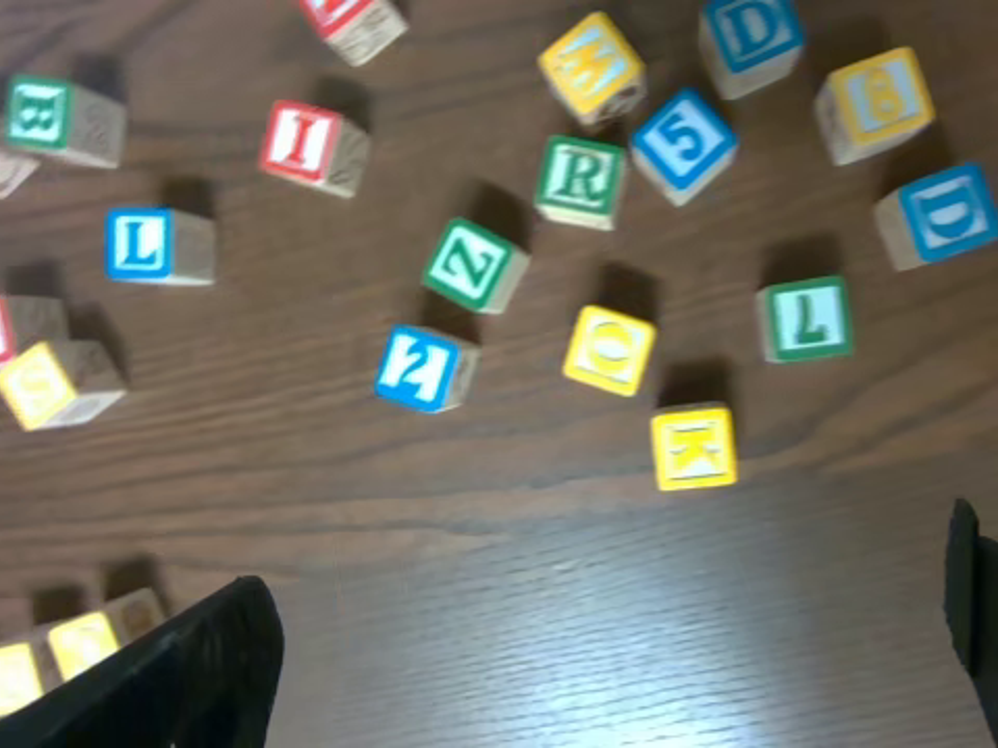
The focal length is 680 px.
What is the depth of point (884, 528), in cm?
29.0
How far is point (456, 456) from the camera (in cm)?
30.9
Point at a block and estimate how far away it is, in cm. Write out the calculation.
Pixel: (685, 144)
Endpoints: (655, 117), (712, 178)
Size in pixels = √((712 - 655)² + (178 - 117)²) = 83 px
Actual size ≈ 3.3 cm
Depth = focal length × actual size / size in pixels = 680 × 3.3 / 83 = 27.0 cm
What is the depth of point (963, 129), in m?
0.280
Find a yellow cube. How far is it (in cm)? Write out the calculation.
Pixel: (693, 429)
Endpoints: (690, 407), (698, 486)
Size in pixels = √((698 - 690)² + (486 - 407)²) = 79 px
Actual size ≈ 3.1 cm
Depth = focal length × actual size / size in pixels = 680 × 3.1 / 79 = 26.7 cm
